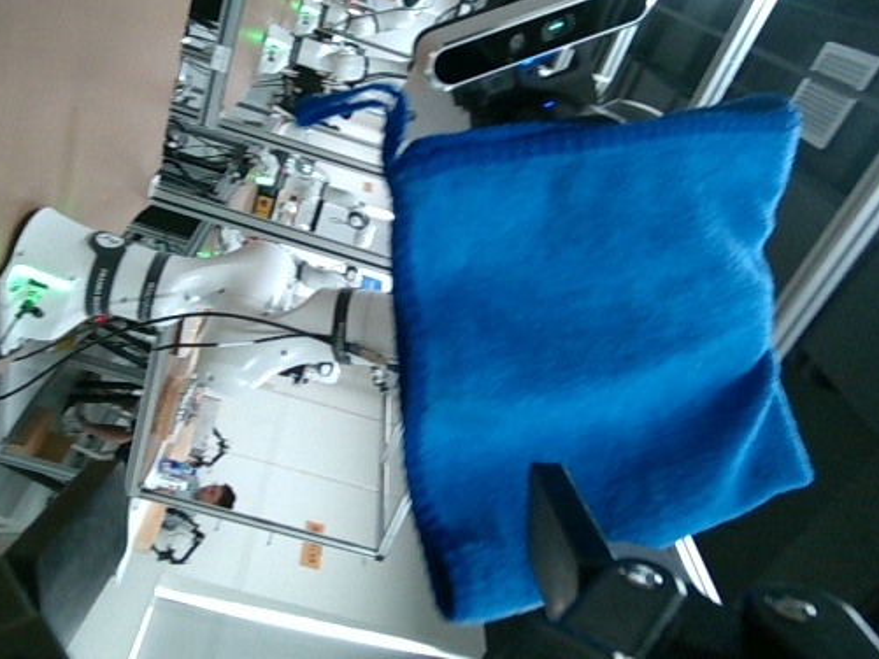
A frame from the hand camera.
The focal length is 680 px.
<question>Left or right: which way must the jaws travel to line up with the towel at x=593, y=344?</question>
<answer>Hmm, right.</answer>
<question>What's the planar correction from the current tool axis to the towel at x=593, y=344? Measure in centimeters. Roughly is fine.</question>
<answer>You'd move 8 cm to the right and 3 cm up.</answer>
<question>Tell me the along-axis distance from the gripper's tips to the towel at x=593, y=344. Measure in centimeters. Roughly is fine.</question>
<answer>Approx. 4 cm.</answer>
